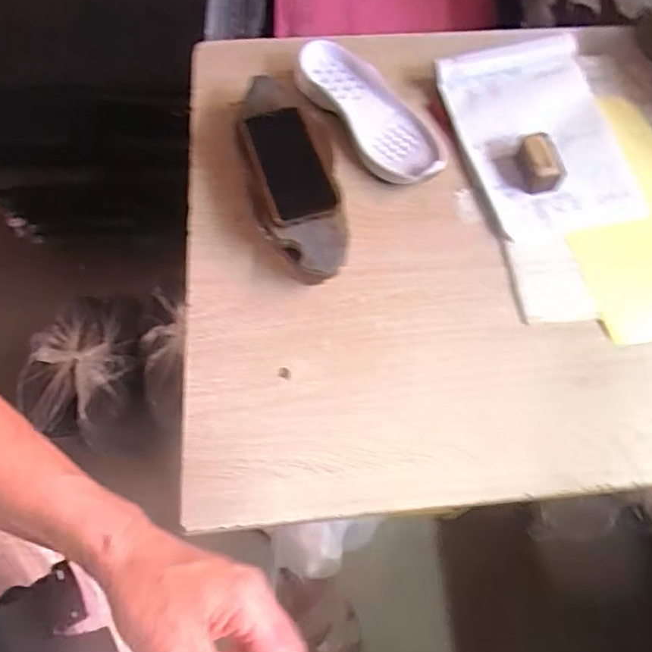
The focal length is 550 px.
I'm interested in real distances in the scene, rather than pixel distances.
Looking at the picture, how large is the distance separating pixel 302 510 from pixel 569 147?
22.06 inches

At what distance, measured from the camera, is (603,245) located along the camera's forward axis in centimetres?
65.6

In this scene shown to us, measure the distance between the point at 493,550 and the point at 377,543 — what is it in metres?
0.258

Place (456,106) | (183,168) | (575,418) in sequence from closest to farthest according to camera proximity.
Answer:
(575,418), (456,106), (183,168)

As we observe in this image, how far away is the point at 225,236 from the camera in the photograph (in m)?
0.661

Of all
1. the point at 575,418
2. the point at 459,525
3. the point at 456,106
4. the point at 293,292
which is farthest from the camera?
the point at 459,525

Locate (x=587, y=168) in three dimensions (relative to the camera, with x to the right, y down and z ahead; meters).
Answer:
(0.335, -0.202, 0.686)

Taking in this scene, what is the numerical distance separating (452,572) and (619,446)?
0.798 m

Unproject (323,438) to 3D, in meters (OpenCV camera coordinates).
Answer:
(-0.002, 0.114, 0.559)

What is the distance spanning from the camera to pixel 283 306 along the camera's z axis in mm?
623

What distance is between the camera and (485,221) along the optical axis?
0.666 metres

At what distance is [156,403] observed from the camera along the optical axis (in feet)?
3.609

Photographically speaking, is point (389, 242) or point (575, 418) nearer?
point (575, 418)

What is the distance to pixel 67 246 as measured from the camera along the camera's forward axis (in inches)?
55.39

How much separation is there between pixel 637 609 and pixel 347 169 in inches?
47.67

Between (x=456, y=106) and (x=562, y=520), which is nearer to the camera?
(x=456, y=106)

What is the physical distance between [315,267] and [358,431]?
0.589 ft

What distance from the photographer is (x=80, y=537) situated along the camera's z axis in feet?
1.069

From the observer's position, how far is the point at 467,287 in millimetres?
630

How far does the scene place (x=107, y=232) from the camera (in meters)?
1.310

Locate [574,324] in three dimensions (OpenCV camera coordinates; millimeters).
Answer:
(282, -1, 610)

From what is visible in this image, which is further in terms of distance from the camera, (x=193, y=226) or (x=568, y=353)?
(x=193, y=226)

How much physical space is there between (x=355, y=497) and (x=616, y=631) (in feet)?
3.623
